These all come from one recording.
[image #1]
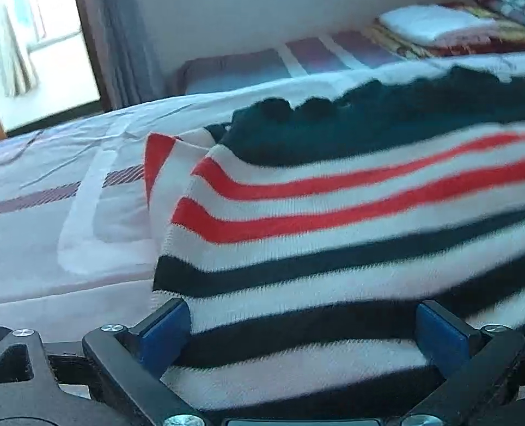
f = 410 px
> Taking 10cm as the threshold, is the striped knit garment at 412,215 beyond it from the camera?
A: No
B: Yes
B
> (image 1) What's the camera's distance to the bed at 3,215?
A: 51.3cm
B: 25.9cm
B
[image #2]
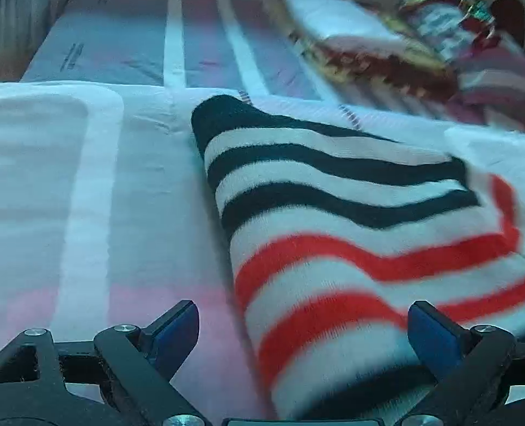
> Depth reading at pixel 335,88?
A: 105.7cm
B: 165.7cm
A
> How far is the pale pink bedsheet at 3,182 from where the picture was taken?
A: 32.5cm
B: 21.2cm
B
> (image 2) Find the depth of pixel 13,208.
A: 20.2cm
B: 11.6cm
A
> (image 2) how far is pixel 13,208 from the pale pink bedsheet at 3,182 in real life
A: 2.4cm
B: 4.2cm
A
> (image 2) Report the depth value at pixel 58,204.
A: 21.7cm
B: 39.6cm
A
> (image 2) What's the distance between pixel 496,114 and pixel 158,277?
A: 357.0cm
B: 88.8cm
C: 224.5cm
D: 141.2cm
D
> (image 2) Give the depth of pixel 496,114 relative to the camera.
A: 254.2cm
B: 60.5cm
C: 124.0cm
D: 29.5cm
C
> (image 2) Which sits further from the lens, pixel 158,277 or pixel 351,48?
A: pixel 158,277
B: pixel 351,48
B
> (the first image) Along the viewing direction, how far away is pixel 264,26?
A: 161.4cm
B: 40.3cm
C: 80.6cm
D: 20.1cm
A
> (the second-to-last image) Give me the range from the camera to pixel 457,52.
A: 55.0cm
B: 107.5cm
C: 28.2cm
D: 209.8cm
B
